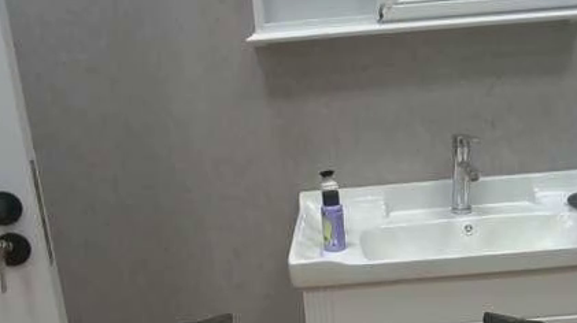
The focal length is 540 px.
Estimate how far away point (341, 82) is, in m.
1.318
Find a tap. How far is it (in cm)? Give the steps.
Position in the image: (463, 169)
Edges: (464, 212), (466, 136)
Apparent size = √((466 - 464)² + (212 - 136)²) = 76 px
Physical size ≈ 18.8 cm
Distance = focal length × physical size / apparent size = 540 × 18.8 / 76 = 133.6 cm
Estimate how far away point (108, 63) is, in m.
1.303
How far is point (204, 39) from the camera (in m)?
1.293
